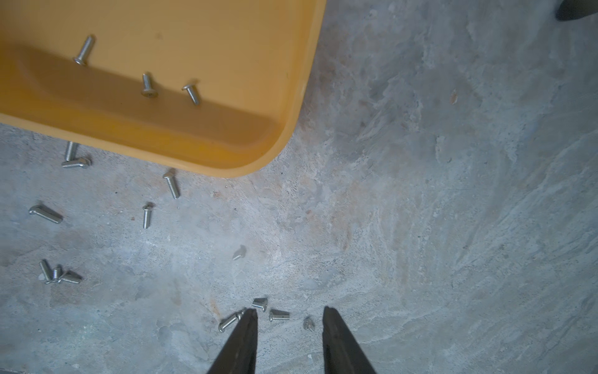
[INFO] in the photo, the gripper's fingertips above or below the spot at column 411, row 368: Above
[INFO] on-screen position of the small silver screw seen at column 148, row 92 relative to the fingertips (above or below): Above
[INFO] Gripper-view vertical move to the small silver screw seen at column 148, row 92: Up
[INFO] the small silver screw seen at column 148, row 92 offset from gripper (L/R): Left: 5 inches
